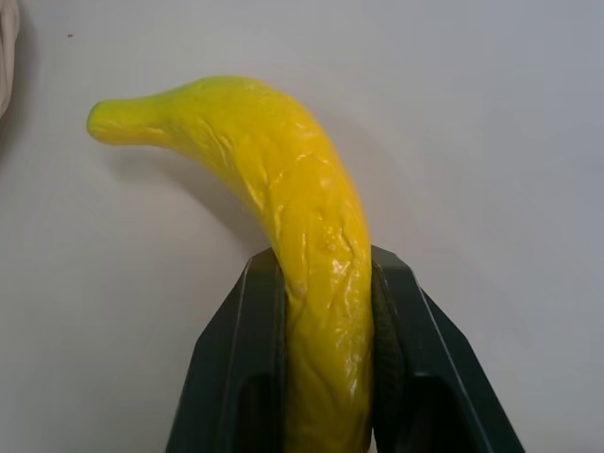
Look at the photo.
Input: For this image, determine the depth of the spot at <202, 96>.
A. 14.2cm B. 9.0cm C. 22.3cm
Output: B
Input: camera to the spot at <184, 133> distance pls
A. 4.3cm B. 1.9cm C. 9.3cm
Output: C
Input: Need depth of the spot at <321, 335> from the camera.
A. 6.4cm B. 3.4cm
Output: A
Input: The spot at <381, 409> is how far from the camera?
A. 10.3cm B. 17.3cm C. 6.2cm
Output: C
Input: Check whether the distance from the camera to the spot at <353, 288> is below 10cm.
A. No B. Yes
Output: B
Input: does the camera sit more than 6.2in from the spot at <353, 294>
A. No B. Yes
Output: A
